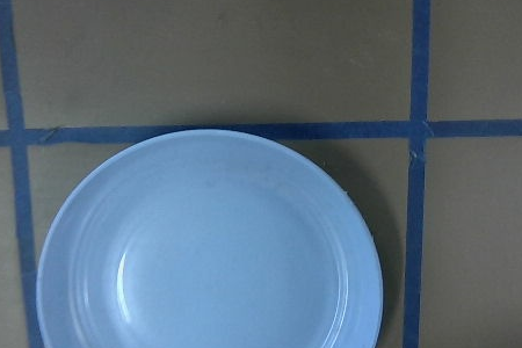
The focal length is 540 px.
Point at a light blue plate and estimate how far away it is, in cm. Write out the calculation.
Pixel: (210, 289)
Edges: (36, 292), (382, 292)
Size in pixels = 382 - 36 = 346 px
Actual size: about 20.1 cm
Depth = focal length * actual size / size in pixels = 540 * 20.1 / 346 = 31.4 cm
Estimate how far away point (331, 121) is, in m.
0.315
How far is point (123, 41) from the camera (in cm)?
30.9
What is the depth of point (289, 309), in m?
0.330
